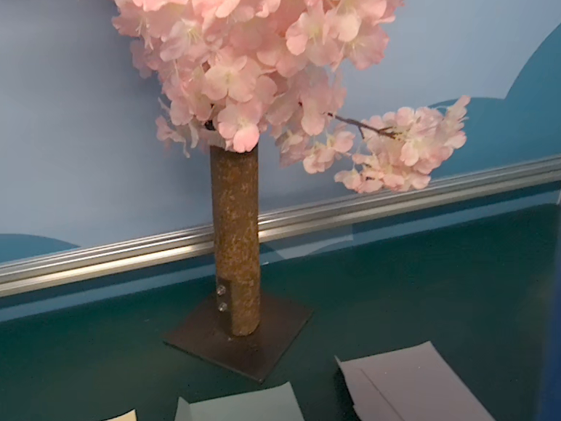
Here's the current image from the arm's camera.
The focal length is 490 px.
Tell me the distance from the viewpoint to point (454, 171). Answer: That's 30.2 inches.
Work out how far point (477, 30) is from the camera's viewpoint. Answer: Its depth is about 27.0 inches.
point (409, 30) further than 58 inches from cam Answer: No
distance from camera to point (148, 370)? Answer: I'd estimate 20.6 inches.
